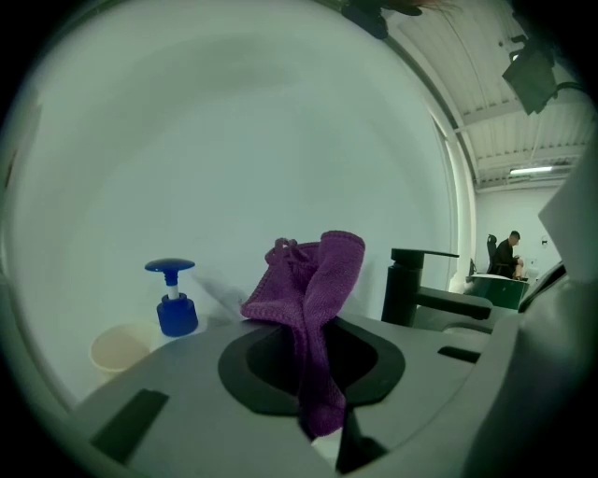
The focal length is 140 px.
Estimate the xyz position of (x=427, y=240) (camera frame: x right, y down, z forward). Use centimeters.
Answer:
(38.0, 0.3, 34.3)

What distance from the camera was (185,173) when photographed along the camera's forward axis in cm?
12.0

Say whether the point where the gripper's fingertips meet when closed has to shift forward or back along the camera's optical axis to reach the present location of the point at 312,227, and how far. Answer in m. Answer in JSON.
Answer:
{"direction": "forward", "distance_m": 0.073}

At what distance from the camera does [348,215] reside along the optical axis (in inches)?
8.15

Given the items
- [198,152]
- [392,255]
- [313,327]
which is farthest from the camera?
[392,255]

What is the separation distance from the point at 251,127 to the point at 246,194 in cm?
9.3

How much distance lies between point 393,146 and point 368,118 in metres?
0.093

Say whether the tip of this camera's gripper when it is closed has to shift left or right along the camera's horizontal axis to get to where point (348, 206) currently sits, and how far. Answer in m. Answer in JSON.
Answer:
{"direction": "right", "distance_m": 0.063}

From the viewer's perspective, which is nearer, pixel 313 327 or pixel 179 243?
pixel 313 327

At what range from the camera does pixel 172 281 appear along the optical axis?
8.1 centimetres

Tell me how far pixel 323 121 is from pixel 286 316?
0.267 m

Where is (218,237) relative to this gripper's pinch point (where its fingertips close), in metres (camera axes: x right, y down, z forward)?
(-0.097, -0.055, 0.028)

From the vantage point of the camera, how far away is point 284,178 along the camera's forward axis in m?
0.166

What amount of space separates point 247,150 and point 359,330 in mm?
200

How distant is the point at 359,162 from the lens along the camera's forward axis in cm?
21.7

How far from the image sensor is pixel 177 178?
0.117 m

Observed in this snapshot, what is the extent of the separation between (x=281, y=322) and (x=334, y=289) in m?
0.041

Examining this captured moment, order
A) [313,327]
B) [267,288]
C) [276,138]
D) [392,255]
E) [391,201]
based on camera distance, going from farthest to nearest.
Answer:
[391,201] > [392,255] > [276,138] > [267,288] > [313,327]

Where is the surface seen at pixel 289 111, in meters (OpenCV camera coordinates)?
(-0.018, -0.188, 0.165)

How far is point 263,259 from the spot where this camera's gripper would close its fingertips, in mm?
77

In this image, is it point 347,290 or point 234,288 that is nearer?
point 347,290

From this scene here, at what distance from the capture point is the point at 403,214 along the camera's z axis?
0.274 m

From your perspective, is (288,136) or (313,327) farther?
(288,136)

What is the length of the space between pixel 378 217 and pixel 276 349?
0.822 ft

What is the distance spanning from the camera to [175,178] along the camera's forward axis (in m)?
0.116

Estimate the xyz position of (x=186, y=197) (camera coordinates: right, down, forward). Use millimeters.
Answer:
(-122, -45, 123)

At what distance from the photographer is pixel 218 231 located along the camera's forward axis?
138mm
